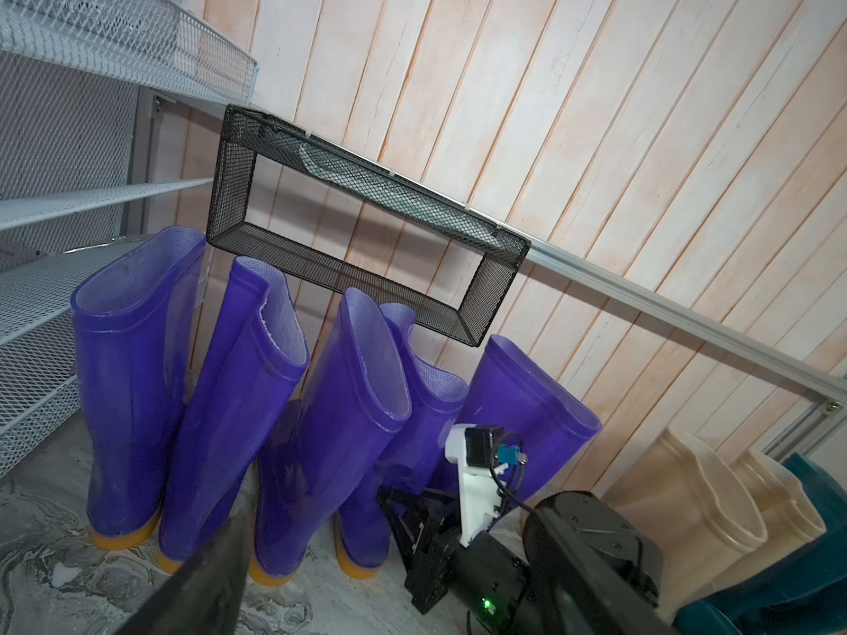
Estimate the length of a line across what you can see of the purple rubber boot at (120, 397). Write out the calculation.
Actual span ≈ 27.0 cm
Edge pixels: (101, 547), (141, 245)
Span in the image = √((141 − 101)² + (547 − 245)²) = 305 px
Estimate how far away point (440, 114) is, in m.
0.46
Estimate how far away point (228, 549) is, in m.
0.08
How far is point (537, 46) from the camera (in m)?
0.44
